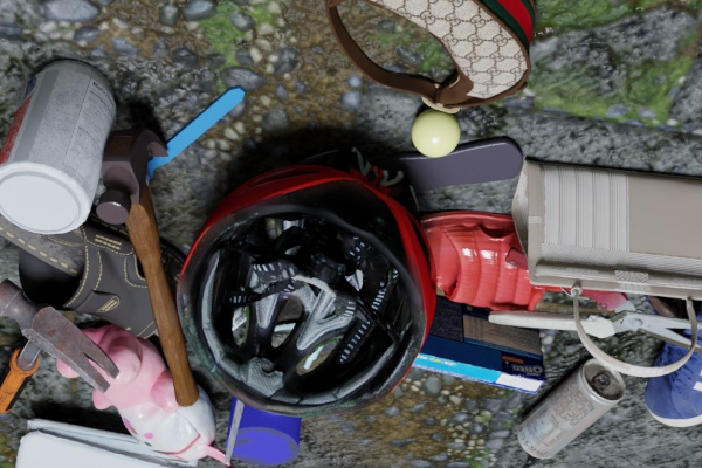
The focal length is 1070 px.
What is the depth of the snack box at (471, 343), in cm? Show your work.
Edges: (423, 344), (544, 380)
Real span across the view ≈ 12.5 cm
Apparent span = sqrt((544 - 423)^2 + (380 - 344)^2) = 126 px
Distance from the camera = focal length * real span / apparent span = 1070 * 12.5 / 126 = 106.2 cm
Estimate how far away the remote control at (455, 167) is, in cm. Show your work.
Edges: (387, 164), (519, 145)
Real span across the view ≈ 11.5 cm
Apparent span = sqrt((519 - 387)^2 + (164 - 145)^2) = 133 px
Distance from the camera = focal length * real span / apparent span = 1070 * 11.5 / 133 = 92.5 cm
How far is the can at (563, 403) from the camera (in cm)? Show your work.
Edges: (522, 448), (612, 371)
Real span across the view ≈ 12.9 cm
Apparent span = sqrt((612 - 522)^2 + (448 - 371)^2) = 118 px
Distance from the camera = focal length * real span / apparent span = 1070 * 12.9 / 118 = 117.0 cm
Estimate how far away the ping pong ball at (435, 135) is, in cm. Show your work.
Edges: (410, 132), (460, 132)
Real span across the view ≈ 4.1 cm
Apparent span = 460 - 410 = 50 px
Distance from the camera = focal length * real span / apparent span = 1070 * 4.1 / 50 = 87.7 cm
